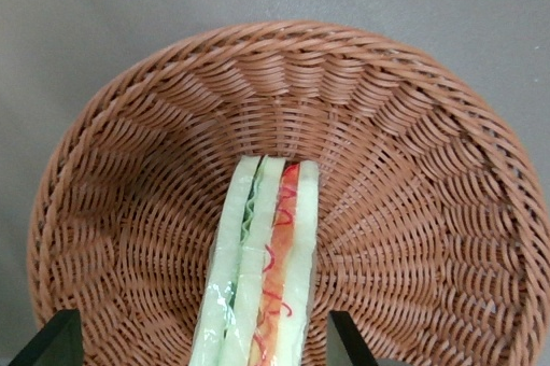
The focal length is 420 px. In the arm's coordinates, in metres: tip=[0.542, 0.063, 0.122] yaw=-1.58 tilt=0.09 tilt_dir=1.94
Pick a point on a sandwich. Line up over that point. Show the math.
Sandwich: at (256, 296)
Going straight down, the gripper lands at: (221, 271)
Gap right in the image ≈ 0.018 m
Gap up in the image ≈ -0.010 m
Image right, in the arm's axes = (cos(yaw), sin(yaw)) = (cos(-1.58), sin(-1.58)) = (-0.009, -1.000)
Image up, in the arm's axes = (-sin(yaw), cos(yaw)) = (1.000, -0.009)
Move = gap right × image right + gap up × image up = 0.018 × (-0.009, -1.000) + (-0.010) × (1.000, -0.009) = (-0.010, -0.018) m
New position = tip + move = (0.542, 0.063) + (-0.010, -0.018) = (0.532, 0.045) m
Length of the move = √((-0.010)² + (-0.018)²) = 0.021 m
Lined up already (within 0.02 m)? 0.021 ≥ 0.02, so no
